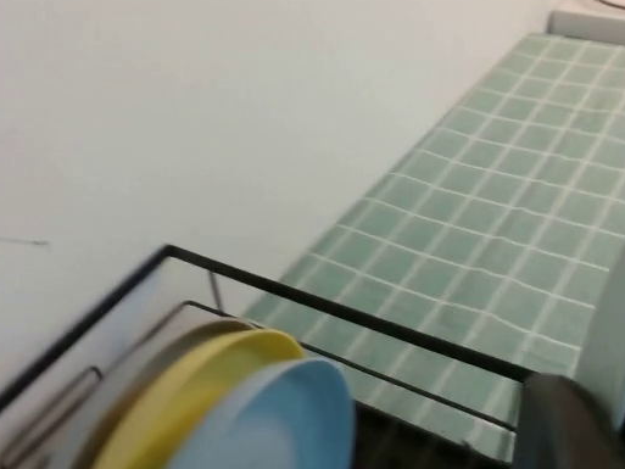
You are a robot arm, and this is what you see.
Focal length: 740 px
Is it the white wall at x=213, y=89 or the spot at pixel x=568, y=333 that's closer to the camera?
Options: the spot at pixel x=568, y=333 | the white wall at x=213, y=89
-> the white wall at x=213, y=89
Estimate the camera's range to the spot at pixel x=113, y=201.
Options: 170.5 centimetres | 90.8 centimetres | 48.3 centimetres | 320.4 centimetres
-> 48.3 centimetres
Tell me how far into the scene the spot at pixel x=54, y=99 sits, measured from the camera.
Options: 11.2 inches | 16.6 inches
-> 16.6 inches
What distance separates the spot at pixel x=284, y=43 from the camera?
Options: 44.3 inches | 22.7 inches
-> 22.7 inches
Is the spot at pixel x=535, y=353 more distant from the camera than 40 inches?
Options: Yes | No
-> No
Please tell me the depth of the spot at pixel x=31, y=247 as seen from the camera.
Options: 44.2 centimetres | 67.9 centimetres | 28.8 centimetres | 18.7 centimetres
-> 44.2 centimetres
